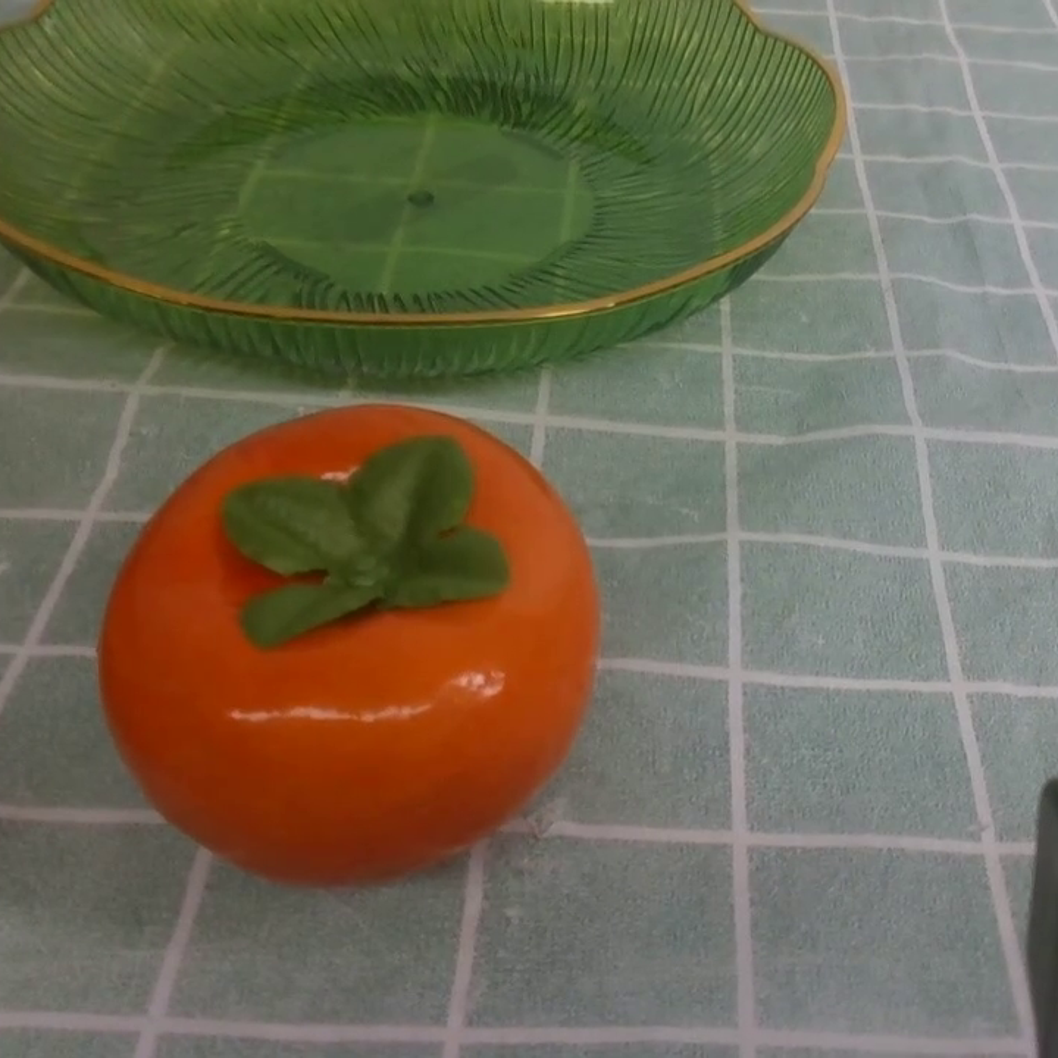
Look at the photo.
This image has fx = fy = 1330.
Find the true width of the persimmon. Report lengths in cm. Reply in plain English. The persimmon has a width of 8.2 cm.
